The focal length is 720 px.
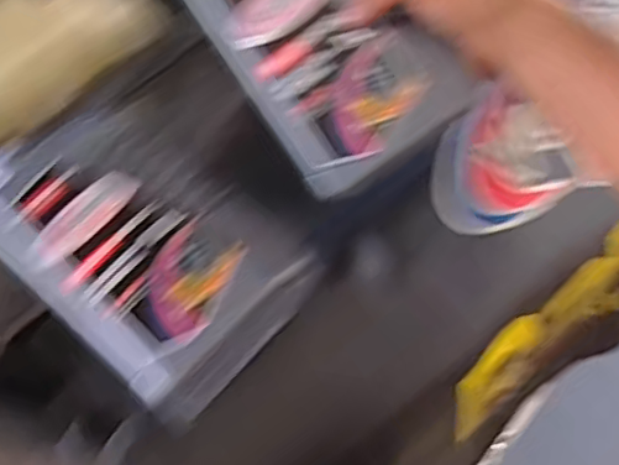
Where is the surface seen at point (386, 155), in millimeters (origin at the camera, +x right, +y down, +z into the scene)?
(48, -49, 456)

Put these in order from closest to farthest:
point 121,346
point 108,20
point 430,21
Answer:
point 121,346
point 430,21
point 108,20

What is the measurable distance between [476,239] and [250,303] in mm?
185

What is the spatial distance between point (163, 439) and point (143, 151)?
7.29 inches

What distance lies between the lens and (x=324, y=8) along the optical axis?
0.453 meters

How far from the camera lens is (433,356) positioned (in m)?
0.526

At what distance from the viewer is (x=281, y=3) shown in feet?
1.520

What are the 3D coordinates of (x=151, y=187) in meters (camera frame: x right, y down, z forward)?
(-0.100, -0.029, 0.457)

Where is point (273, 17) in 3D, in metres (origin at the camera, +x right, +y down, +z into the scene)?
(-0.023, -0.138, 0.466)

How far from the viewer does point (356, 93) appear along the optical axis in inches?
17.83

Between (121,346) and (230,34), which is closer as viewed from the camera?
(121,346)

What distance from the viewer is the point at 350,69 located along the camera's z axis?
17.81 inches

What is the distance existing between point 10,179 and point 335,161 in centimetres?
21.6

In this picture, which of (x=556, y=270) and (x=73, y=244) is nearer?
(x=73, y=244)

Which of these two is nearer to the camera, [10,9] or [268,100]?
[268,100]

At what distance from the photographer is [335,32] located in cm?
45.2

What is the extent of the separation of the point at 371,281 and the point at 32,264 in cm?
22.2

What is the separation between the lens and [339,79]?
454mm

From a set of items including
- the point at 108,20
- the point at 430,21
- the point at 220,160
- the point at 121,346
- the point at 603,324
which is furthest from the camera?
the point at 603,324

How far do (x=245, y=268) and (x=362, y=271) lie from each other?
0.361 feet

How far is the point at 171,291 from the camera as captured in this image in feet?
1.373

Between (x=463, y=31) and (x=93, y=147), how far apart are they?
252mm

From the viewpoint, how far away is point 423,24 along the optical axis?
0.457 m
